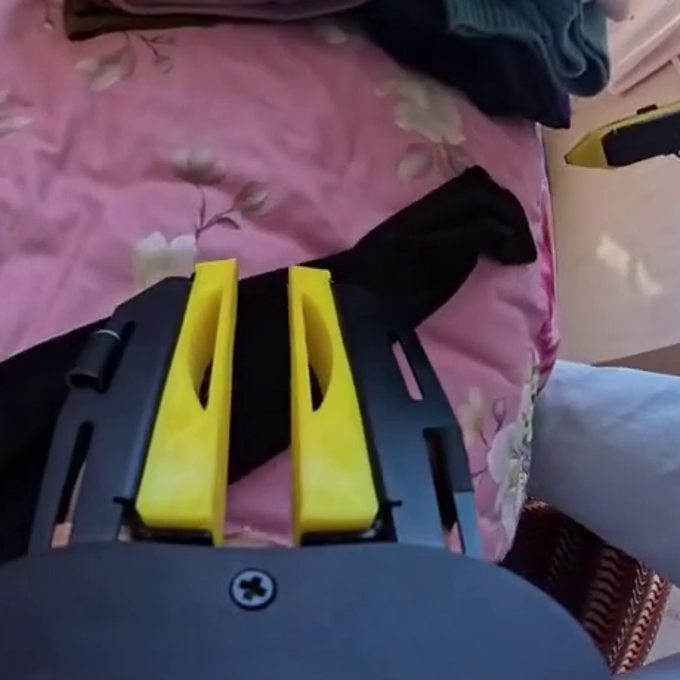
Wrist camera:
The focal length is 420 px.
Looking through the camera, the point at [391, 79] is about 367 mm away.
From the lens, the point at [597, 411] is about 443 mm away.
From the lens, the point at [269, 33] is about 315 mm away.
The point at [170, 586] and the point at [269, 33] are 415 mm apart.
Comparing how far the point at [612, 476] and the point at [170, 586] are from the camera, the farther is the point at [612, 476].
Looking through the camera, the point at [161, 147] is about 254 mm away.
The point at [450, 355] appears at a camera distance of 328 mm.
